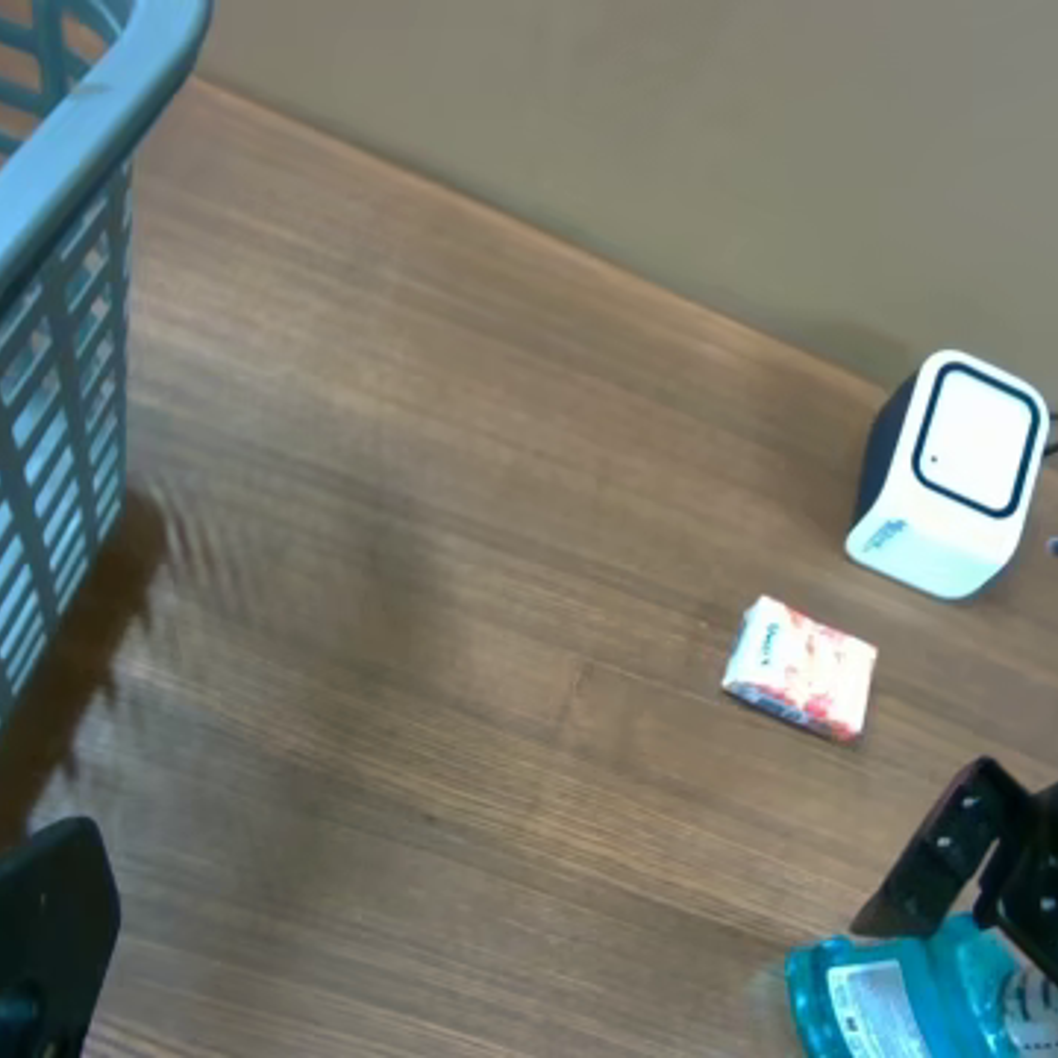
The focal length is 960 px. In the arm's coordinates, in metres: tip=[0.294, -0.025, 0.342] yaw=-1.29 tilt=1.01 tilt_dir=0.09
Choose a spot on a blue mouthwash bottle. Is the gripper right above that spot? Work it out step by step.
Blue mouthwash bottle: pixel (933, 997)
Spot straight below the gripper: (338, 1027)
Offset right in the picture ≈ 0.206 m
Offset up in the picture ≈ 0.009 m
Picture right, in the arm's axes = (cos(yaw), sin(yaw)) = (cos(-1.29), sin(-1.29)) = (0.277, -0.961)
Picture up, in the arm's axes = (-sin(yaw), cos(yaw)) = (0.961, 0.277)
Move = offset right × picture right + offset up × picture up = 0.206 × (0.277, -0.961) + 0.009 × (0.961, 0.277) = (0.066, -0.195) m
New position = tip + move = (0.294, -0.025) + (0.066, -0.195) = (0.360, -0.220) m
Distance to move = √(0.066² + (-0.195)²) = 0.206 m
Lined up (within 0.02 m)? 0.206 ≥ 0.02, so no
